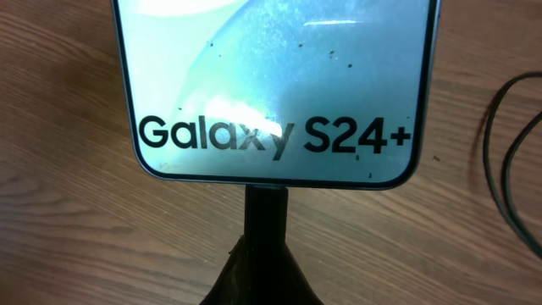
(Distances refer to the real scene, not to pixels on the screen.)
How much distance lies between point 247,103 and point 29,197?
0.35 meters

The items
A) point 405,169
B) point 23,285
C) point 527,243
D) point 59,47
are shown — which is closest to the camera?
point 405,169

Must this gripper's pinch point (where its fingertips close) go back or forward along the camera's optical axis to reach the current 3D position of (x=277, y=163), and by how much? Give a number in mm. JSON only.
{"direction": "back", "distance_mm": 26}

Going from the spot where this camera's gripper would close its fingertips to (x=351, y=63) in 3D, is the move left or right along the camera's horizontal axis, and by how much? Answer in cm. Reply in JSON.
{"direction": "right", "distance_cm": 1.9}

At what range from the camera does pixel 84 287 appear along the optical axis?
0.897ft

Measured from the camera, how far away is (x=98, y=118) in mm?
303

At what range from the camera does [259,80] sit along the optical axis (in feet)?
0.21

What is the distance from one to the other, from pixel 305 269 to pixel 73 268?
235 millimetres

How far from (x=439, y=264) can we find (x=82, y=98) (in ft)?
1.34

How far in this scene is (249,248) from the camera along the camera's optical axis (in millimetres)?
82

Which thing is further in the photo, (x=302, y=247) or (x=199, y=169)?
(x=302, y=247)

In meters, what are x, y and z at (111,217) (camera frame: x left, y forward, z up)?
(0.163, 0.284, -0.069)

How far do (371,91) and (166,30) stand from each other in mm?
50

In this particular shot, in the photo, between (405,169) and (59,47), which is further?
(59,47)

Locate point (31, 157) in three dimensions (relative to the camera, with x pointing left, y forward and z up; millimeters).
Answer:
(262, 301, -7)

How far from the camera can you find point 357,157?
6.6 centimetres

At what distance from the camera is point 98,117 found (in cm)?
30.3

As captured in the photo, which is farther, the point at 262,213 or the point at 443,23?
the point at 443,23

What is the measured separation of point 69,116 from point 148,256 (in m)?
0.18

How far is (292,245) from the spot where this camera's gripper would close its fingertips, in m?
0.18

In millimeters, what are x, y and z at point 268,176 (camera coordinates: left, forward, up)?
(0, 70, -6)

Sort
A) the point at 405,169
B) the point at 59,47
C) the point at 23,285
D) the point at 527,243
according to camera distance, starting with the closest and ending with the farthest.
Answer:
the point at 405,169, the point at 527,243, the point at 23,285, the point at 59,47

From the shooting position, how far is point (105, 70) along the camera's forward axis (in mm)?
312

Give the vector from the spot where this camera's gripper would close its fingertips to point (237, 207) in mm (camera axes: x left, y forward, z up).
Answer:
(31, 181, -21)

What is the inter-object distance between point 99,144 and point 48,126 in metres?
0.07

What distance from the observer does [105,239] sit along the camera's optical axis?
28.0 cm

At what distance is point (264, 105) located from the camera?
0.214ft
